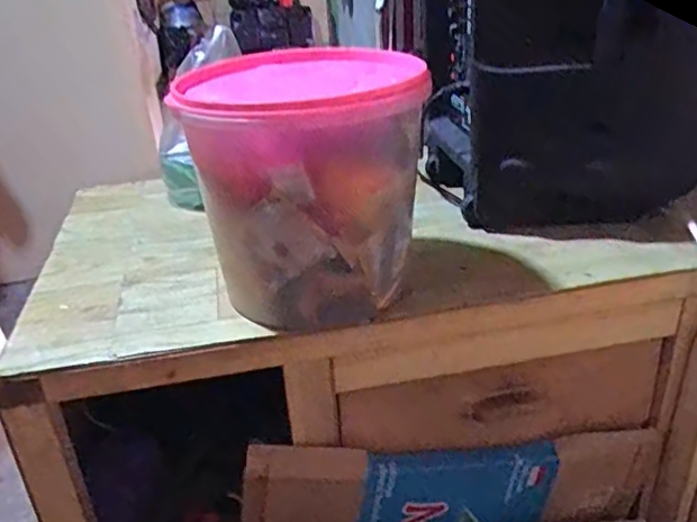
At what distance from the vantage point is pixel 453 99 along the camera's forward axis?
977mm

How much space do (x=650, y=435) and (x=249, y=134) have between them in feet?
2.087

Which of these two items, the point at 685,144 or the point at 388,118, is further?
the point at 685,144

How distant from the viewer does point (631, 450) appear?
832 millimetres

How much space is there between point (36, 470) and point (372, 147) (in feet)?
1.487

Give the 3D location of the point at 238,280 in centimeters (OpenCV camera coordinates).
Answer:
(-11.5, 2.1, 67.7)

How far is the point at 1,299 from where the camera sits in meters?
2.581

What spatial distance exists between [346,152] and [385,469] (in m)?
0.371

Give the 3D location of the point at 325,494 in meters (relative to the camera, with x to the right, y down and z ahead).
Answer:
(-0.027, 0.268, 0.745)

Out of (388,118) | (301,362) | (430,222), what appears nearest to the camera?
(388,118)

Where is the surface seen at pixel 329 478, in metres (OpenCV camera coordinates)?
(-0.021, 0.249, 0.741)

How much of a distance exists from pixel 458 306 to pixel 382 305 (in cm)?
8.5

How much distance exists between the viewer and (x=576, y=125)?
80.6 centimetres

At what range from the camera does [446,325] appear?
714 millimetres

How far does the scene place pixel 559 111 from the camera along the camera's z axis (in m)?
0.804

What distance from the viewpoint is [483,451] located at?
0.785m

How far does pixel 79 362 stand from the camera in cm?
65.4

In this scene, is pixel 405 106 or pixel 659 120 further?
pixel 659 120

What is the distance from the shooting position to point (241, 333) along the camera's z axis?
68.2 centimetres

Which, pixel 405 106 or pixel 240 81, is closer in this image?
pixel 405 106

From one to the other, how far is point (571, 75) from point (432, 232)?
26.2 centimetres

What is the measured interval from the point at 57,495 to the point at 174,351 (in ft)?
0.624

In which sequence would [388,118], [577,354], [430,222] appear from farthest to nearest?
[430,222] → [577,354] → [388,118]
